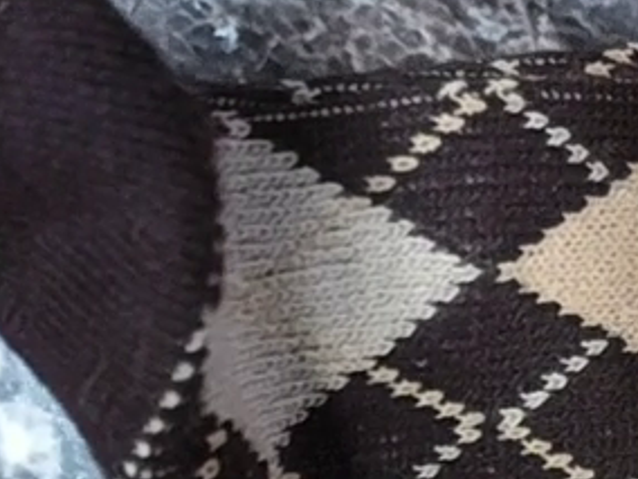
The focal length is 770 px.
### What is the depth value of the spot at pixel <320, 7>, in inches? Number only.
3.7

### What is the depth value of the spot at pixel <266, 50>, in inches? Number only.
3.7

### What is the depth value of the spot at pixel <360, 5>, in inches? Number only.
3.7

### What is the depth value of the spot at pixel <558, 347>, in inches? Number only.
3.4

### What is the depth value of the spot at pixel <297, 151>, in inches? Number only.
3.4

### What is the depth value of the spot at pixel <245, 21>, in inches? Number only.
3.7

